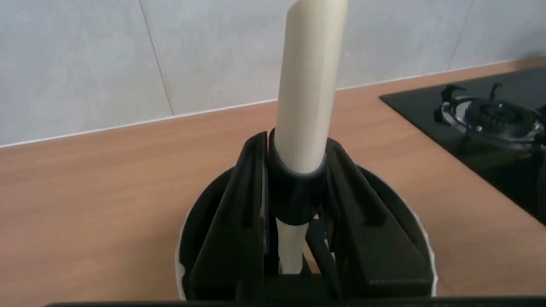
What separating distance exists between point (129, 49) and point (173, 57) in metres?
0.08

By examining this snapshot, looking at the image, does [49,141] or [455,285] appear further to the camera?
[49,141]

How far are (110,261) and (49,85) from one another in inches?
15.34

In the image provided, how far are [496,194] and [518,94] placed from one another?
1.379ft

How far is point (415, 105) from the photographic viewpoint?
25.06 inches

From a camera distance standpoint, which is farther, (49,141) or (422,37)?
(422,37)

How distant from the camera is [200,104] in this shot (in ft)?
2.06

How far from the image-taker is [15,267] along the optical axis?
333mm

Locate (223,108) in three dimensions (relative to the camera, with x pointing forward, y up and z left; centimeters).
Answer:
(64.5, 11.2, 11.3)

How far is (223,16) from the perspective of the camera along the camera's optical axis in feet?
1.73

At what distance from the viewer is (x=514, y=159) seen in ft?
1.62

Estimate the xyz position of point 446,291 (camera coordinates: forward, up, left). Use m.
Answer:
(0.312, -0.153, -0.199)

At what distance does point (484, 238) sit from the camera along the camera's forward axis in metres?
0.37

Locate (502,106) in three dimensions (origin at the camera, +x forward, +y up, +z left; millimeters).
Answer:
(571, 107, -481)

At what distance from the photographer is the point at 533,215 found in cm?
40.1

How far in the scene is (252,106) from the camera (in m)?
0.66

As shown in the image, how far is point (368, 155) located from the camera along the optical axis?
0.51 metres

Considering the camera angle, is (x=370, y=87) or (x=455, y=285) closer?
(x=455, y=285)

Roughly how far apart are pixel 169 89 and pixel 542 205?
68.5 cm

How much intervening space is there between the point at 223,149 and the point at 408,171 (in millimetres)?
327

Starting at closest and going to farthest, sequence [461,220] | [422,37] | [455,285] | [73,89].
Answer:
[455,285]
[461,220]
[73,89]
[422,37]

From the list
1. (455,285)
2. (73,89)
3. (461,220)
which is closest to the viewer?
(455,285)

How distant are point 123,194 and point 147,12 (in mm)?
321
